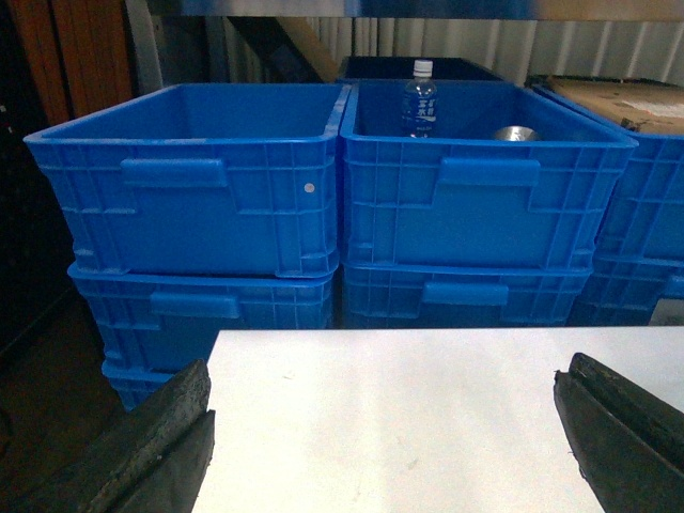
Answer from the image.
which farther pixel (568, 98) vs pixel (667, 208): Pixel (568, 98).
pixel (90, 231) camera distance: 18.8 in.
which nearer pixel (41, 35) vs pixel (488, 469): Pixel (488, 469).
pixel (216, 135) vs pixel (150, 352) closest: Pixel (150, 352).
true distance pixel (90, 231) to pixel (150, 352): 6.9 in.
